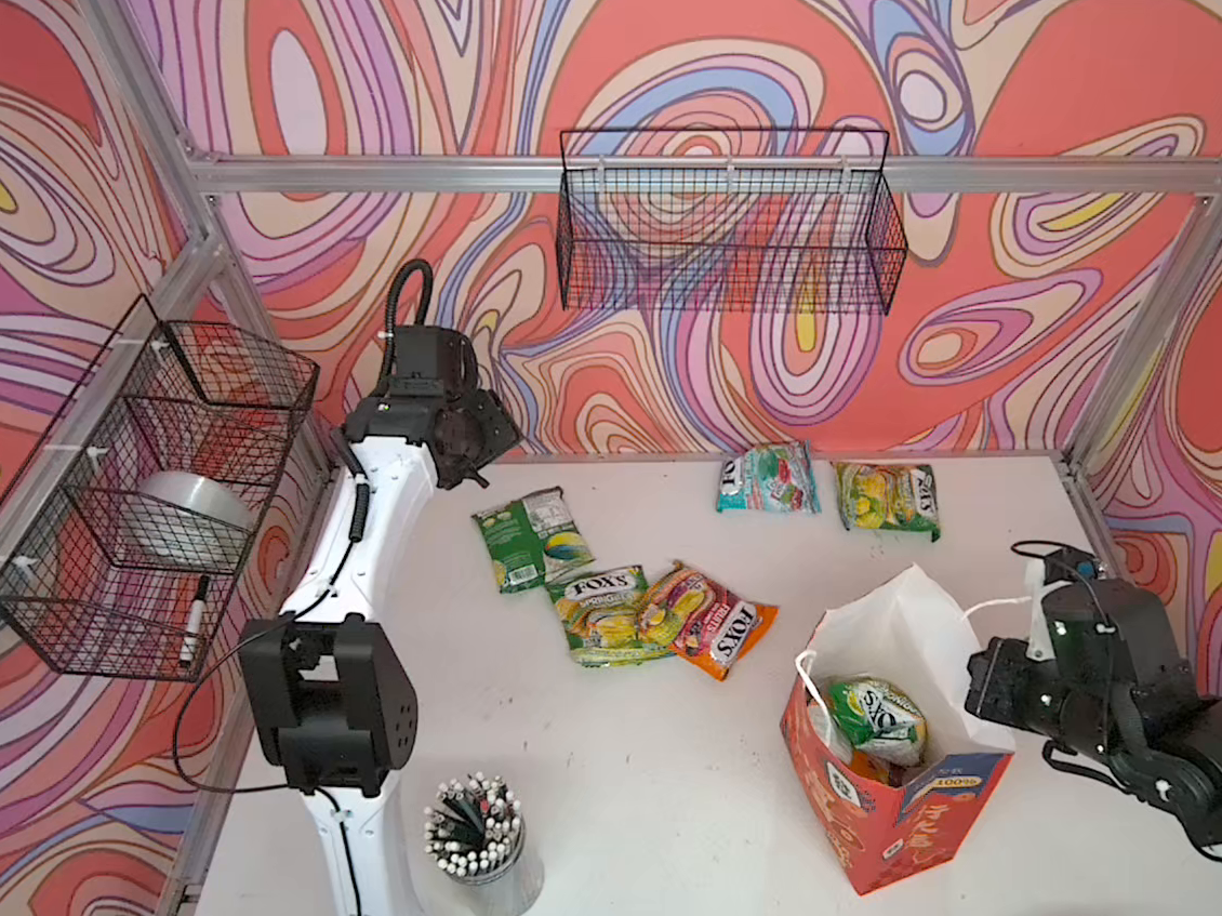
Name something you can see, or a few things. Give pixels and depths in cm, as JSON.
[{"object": "yellow green lemon snack bag", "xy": [873, 498], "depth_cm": 114.0}, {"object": "teal mint snack bag", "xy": [778, 478], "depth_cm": 117.2}]
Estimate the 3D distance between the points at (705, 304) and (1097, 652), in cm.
74.1
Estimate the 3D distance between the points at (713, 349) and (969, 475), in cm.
45.0
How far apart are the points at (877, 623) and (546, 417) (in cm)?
61.9
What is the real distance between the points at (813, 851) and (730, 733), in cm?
16.3
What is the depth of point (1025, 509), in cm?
117.5
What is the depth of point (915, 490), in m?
1.16
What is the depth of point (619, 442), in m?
1.26
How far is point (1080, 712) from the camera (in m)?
0.54
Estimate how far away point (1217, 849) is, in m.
0.46
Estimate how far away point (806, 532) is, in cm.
114.5
